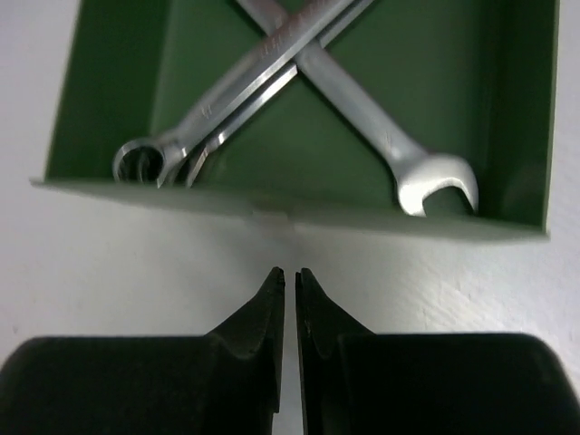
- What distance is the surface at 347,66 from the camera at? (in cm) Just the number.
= 18.0
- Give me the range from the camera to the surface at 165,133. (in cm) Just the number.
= 18.8
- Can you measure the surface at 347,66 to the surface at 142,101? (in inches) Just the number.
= 4.5
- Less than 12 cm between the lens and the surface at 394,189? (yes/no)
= No
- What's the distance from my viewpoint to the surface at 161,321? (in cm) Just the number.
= 18.8
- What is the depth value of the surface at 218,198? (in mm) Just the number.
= 145
